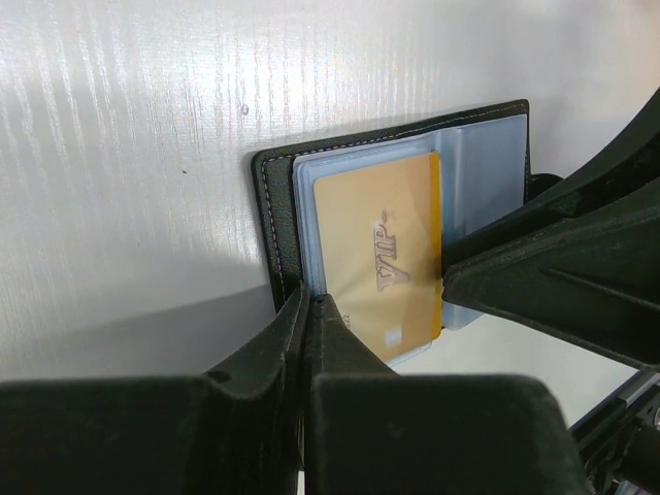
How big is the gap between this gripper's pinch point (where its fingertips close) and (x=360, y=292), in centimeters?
1.9

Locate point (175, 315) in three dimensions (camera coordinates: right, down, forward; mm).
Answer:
(-50, 20, 129)

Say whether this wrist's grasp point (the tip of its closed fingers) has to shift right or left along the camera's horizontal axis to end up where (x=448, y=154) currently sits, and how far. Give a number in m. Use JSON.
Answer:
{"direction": "right", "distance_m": 0.054}

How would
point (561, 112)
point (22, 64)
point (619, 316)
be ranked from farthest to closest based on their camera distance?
1. point (561, 112)
2. point (619, 316)
3. point (22, 64)

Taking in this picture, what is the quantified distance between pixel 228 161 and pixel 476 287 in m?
0.100

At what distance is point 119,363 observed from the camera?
0.399ft

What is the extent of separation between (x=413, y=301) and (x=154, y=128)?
0.385 ft

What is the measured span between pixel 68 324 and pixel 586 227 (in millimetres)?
164

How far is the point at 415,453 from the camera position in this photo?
29 millimetres

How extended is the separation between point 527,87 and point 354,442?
0.228 m

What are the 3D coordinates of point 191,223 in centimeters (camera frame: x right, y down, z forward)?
(-4.4, -0.9, 12.6)

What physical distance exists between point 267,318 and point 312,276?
0.023m

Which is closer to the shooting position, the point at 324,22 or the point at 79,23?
the point at 79,23

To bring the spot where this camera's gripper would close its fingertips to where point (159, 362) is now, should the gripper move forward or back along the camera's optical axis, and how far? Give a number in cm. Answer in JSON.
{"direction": "back", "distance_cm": 2.0}

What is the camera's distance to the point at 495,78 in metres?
0.193

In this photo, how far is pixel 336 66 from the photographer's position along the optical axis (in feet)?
0.469

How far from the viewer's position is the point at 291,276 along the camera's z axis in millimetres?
143

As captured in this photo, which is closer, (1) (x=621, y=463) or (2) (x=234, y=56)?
(2) (x=234, y=56)

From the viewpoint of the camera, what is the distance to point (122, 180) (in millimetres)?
112

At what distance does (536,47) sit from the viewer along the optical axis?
8.11 inches

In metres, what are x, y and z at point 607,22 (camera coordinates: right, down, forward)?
(0.166, -0.139, 0.240)

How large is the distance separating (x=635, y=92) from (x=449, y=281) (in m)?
0.245

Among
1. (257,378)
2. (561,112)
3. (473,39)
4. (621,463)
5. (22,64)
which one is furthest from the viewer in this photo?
(621,463)

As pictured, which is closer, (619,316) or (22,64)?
(22,64)

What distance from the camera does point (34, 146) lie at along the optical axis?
10.0cm

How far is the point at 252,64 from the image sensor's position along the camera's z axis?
0.413ft

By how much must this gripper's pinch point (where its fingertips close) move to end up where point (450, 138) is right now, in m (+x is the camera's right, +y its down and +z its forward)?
(0.055, -0.066, 0.019)
